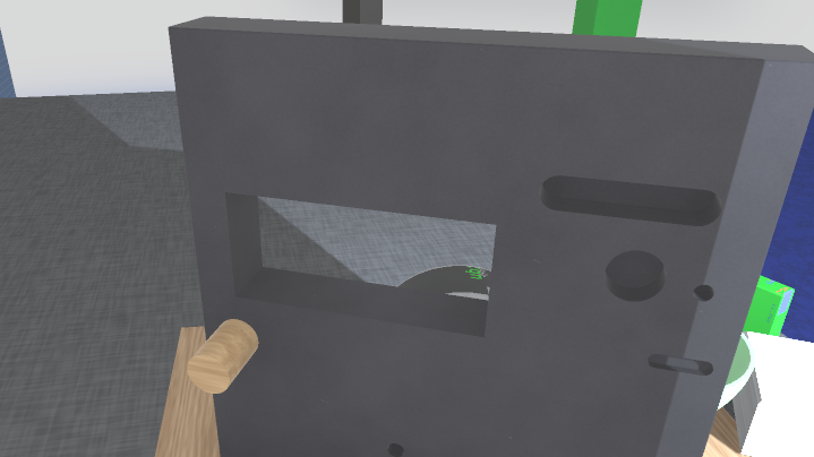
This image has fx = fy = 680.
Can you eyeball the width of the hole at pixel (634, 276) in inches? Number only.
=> 0.7
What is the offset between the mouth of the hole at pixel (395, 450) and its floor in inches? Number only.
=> 0.3
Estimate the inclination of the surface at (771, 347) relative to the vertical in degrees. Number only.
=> 90
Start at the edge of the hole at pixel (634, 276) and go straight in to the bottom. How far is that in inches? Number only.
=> 0.4
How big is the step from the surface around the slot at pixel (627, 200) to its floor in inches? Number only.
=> 0.5
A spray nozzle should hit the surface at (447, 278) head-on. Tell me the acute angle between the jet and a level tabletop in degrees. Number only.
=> 79
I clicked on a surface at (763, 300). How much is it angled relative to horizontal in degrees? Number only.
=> 90
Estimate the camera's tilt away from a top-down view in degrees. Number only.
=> 66
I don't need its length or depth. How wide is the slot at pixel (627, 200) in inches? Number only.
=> 0.5
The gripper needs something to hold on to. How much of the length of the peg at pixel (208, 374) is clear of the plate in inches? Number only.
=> 1.1
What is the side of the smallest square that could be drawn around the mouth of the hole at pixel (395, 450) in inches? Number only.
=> 0.3
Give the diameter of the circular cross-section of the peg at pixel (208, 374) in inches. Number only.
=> 0.7
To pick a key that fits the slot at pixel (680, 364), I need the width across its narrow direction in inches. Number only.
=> 0.2
